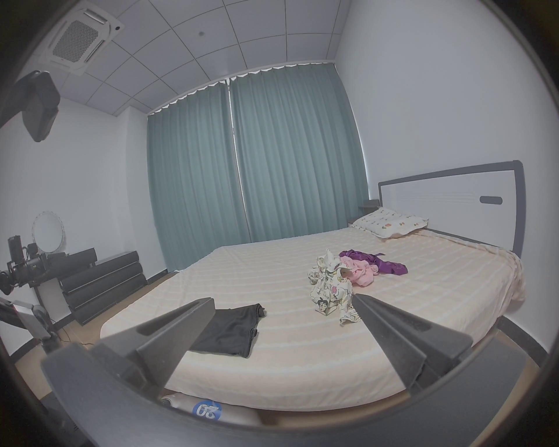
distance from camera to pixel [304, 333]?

0.383 m

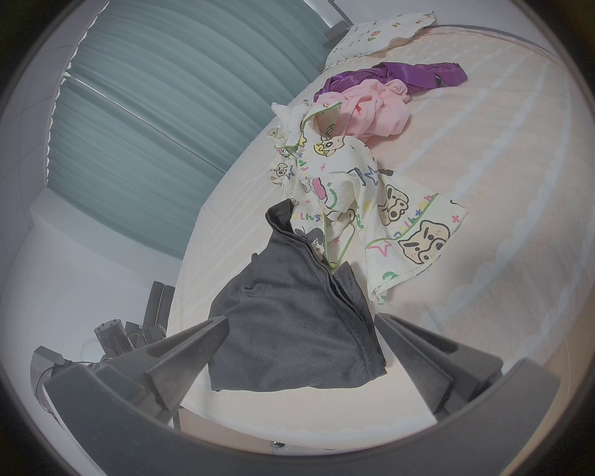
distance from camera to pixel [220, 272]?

0.412 m

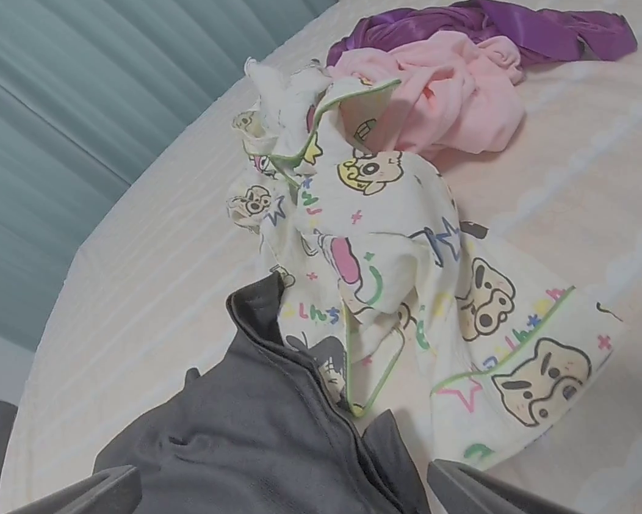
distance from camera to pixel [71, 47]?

1.003 m

